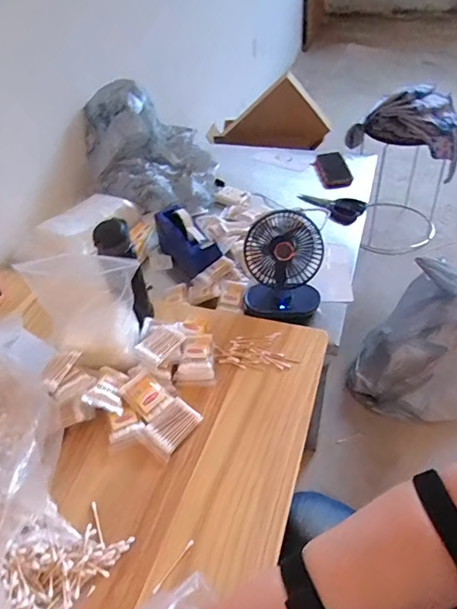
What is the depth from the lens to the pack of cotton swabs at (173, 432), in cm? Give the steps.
Edges: (189, 405), (148, 450)
Actual span across the line of sight ≈ 9.2 cm
Span in the image = √((189 − 148)² + (450 − 405)²) = 61 px
Focal length ≈ 440 px
Distance from the camera = focal length × actual span / span in the image = 440 × 9.2 / 61 = 66.4 cm
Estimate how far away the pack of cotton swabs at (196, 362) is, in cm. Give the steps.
Edges: (196, 335), (196, 384)
Actual span across the line of sight ≈ 8.5 cm
Span in the image = 384 − 335 = 49 px
Distance from the camera = focal length × actual span / span in the image = 440 × 8.5 / 49 = 76.3 cm
